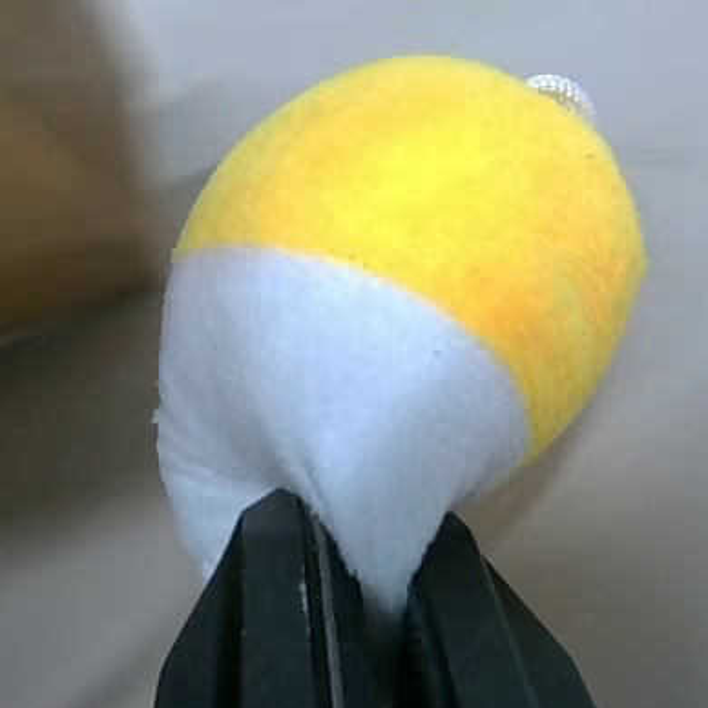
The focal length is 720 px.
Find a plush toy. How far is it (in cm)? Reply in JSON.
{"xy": [411, 256], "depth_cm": 7.2}
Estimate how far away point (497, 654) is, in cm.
6.2
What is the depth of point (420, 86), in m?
0.087
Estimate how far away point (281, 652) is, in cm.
6.1
